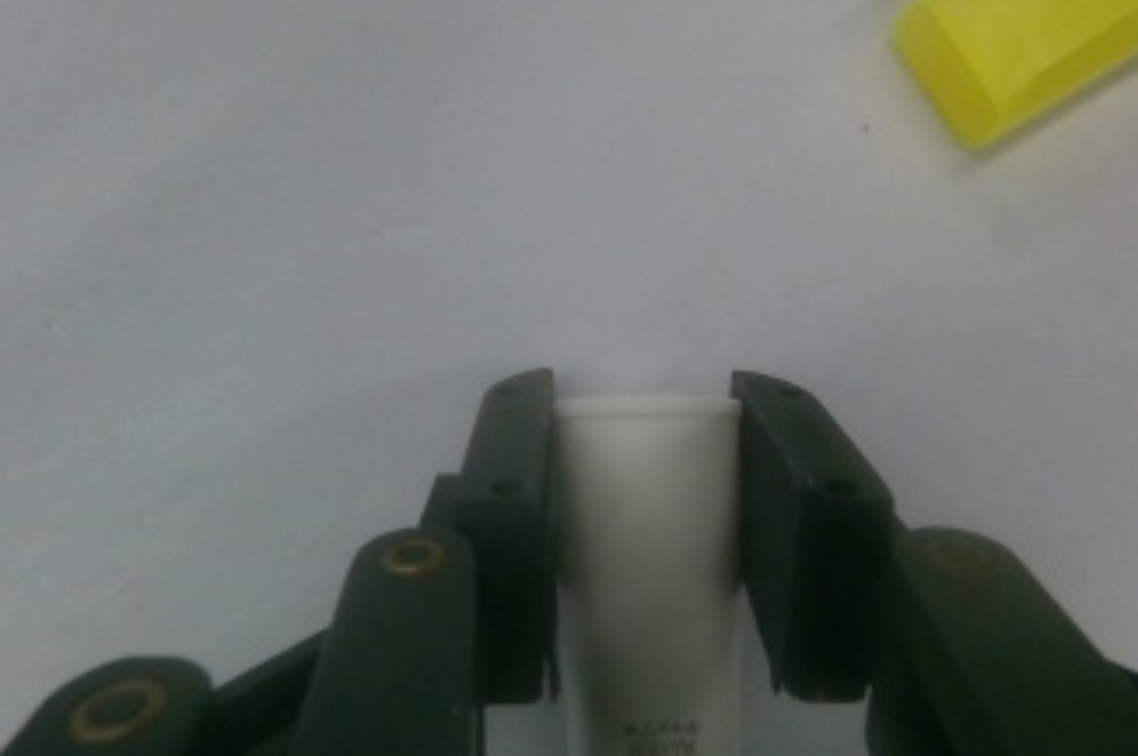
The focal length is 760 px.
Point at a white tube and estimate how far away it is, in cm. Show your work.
Pixel: (649, 568)
Edges: (563, 604), (735, 602)
Span in pixels = √((735 − 563)² + (604 − 602)²) = 172 px
Physical span ≈ 1.7 cm
Distance from the camera = focal length × physical span ÷ span in pixels = 760 × 1.7 ÷ 172 = 7.5 cm
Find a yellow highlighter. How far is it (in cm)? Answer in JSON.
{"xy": [1010, 33], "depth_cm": 10.7}
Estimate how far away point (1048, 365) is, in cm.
11.6
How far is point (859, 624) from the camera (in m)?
0.072
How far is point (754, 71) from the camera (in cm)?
11.9
